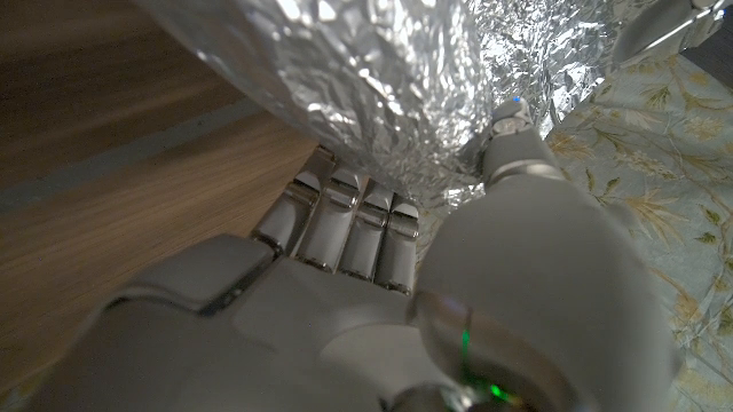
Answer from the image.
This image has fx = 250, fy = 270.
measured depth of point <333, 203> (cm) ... 11.3
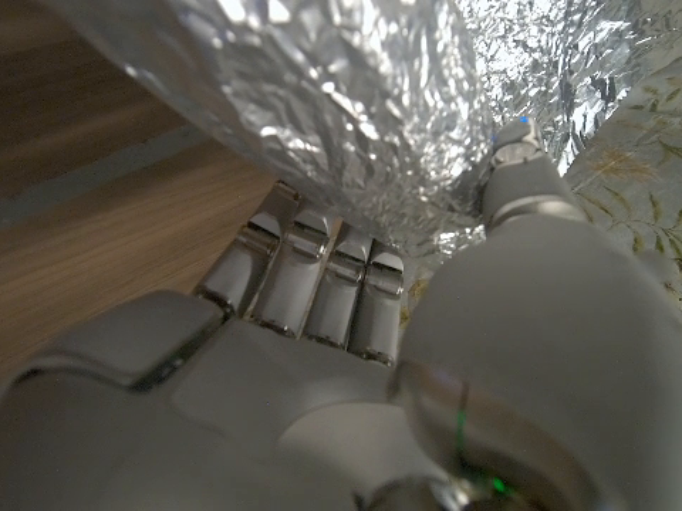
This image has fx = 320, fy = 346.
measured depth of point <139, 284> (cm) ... 32.8
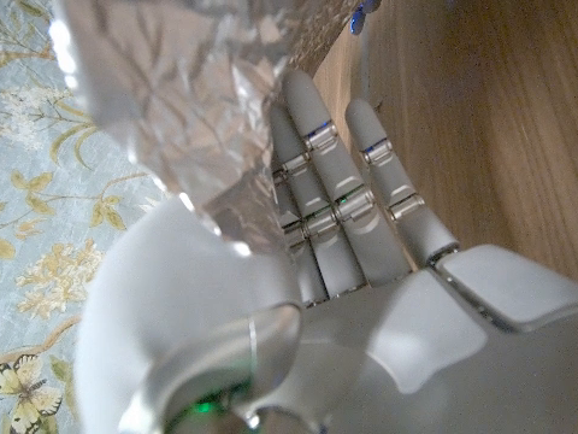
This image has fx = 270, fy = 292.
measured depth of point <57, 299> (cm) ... 36.6
